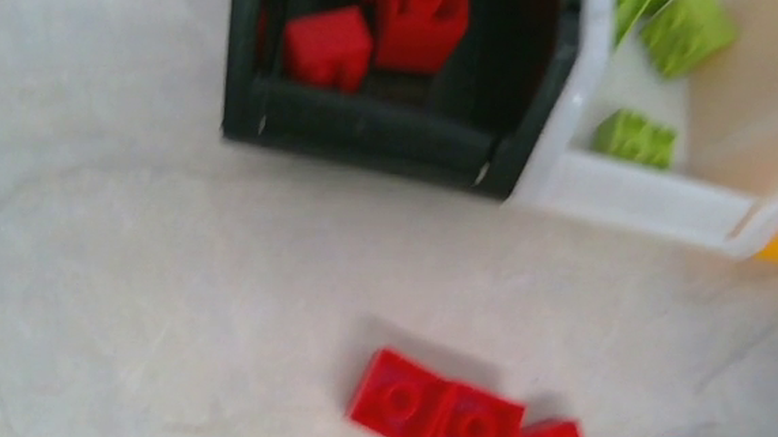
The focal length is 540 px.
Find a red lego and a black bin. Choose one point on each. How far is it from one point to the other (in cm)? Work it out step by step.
Red lego: pixel (328, 46), depth ≈ 21.6 cm
Black bin: pixel (464, 125), depth ≈ 21.0 cm
Offset in the image plane ≈ 6.4 cm
Depth offset = 21.6 − 21.0 = 0.6 cm
Total distance = √(offset in the image plane² + depth offset²) = √(6.4² + 0.6²) = 6.4 cm
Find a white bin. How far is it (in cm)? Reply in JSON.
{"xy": [741, 112], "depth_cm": 25.3}
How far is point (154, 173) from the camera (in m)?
0.23
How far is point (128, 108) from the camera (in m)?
0.23
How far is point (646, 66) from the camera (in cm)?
28.8
